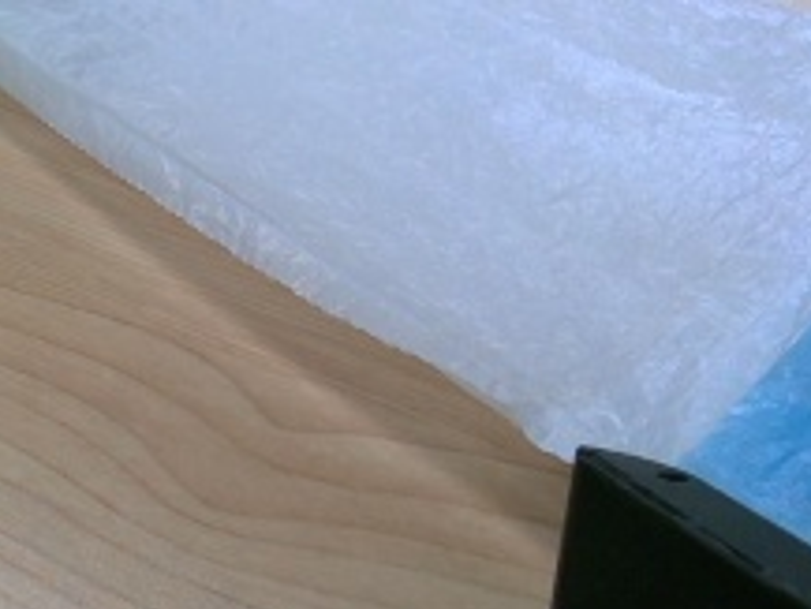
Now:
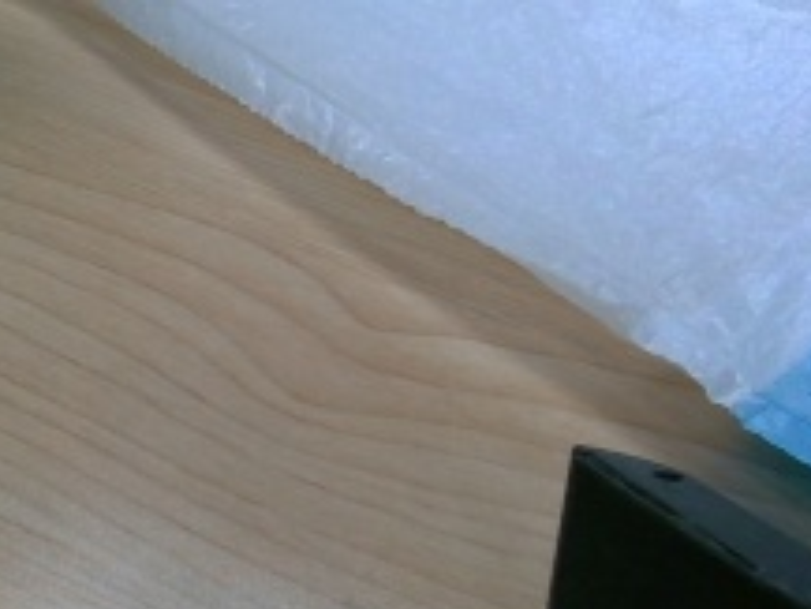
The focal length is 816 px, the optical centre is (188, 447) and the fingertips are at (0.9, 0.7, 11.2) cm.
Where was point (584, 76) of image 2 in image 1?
[494, 162]
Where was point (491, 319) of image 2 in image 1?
[399, 414]
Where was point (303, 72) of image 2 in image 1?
[216, 173]
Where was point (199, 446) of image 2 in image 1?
[109, 557]
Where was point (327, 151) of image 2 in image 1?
[237, 251]
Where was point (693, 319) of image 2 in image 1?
[587, 415]
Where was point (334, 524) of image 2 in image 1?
out of view
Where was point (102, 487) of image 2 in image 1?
[12, 604]
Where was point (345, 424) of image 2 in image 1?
[252, 529]
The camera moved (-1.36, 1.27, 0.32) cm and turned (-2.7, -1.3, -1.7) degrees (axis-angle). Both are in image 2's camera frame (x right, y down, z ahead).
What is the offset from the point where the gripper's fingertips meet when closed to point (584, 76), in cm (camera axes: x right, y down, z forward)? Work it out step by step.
In image 1: (494, 162)
Lens distortion: small
With the camera's turn undone = (494, 162) rotated by (2.7, 1.3, 1.7) degrees = (530, 125)
Disparity in x = 530 − 584 = -54 px
Pixels from centre = 530 − 188 = 342 px
Depth = (focal length × move right − pixels from centre × move ahead) / disparity = (816 × (-1.36) − 342 × 0.32) / (-54) = (-1109.76 − 109.44) / (-54) = -1219.2 / (-54) = 22.6 cm
Right of the camera ≈ 11.1 cm
Down from the camera ≈ -10.4 cm
From the fingertips = (right, down, depth) − fingertips = (11.1, -10.4, 22.6) − (0.9, 0.7, 11.2) = (10.2, -11.1, 11.4) cm
Is that point where the fingertips would close? no
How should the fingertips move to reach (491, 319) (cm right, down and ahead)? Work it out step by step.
In image 1: (399, 414)
Lens distortion: small
With the camera's turn undone = (399, 414) rotated by (2.7, 1.3, 1.7) degrees = (421, 382)
Disparity in x = 421 − 491 = -70 px
Pixels from centre = 421 − 188 = 233 px
Depth = (focal length × move right − pixels from centre × move ahead) / disparity = (816 × (-1.36) − 233 × 0.32) / (-70) = (-1109.76 − 74.56) / (-70) = -1184.32 / (-70) = 16.9 cm
Right of the camera = (x − centre x) × depth / focal length = (491 − 188) × 16.9 / 816 = 6.3 cm
Down from the camera = (y − centre y) × depth / focal length = (319 − 447) × 16.9 / 816 = -2.7 cm
From the fingertips = (right, down, depth) − fingertips = (6.3, -2.7, 16.9) − (0.9, 0.7, 11.2) = (5.4, -3.4, 5.7) cm
Is that point where the fingertips would close? no
